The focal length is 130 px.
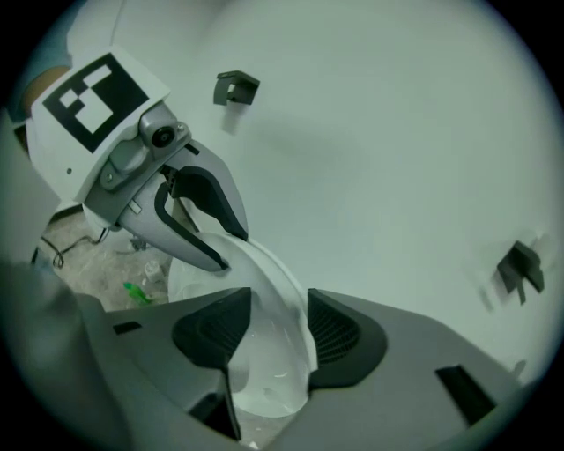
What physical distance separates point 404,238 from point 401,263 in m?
0.074

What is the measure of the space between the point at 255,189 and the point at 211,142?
453 mm

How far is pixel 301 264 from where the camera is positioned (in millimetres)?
486

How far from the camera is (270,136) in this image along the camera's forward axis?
0.415m

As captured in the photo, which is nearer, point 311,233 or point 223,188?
point 223,188

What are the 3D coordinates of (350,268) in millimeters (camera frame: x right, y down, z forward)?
(213, 140, 374)

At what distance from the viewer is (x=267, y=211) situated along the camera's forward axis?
0.520 meters

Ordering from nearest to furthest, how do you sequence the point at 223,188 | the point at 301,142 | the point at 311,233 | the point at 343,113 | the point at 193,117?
1. the point at 223,188
2. the point at 343,113
3. the point at 301,142
4. the point at 311,233
5. the point at 193,117

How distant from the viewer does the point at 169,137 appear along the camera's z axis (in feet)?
0.256

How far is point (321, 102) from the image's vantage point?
0.944 feet

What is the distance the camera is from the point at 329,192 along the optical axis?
0.356m

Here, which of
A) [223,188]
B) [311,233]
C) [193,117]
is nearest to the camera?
[223,188]

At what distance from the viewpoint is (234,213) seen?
127mm

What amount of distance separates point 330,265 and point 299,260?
0.119 m

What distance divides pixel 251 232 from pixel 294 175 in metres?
0.341

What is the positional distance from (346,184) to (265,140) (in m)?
0.320

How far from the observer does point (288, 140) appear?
383 mm

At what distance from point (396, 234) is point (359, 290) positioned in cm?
21.1

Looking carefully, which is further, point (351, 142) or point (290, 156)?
point (290, 156)

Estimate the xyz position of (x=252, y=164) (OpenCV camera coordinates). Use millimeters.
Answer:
(-116, -236, 502)

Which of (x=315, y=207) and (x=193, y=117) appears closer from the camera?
(x=315, y=207)

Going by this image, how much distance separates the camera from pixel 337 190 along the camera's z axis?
341 mm

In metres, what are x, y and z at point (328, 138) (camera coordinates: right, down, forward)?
(0.126, -0.228, 0.313)
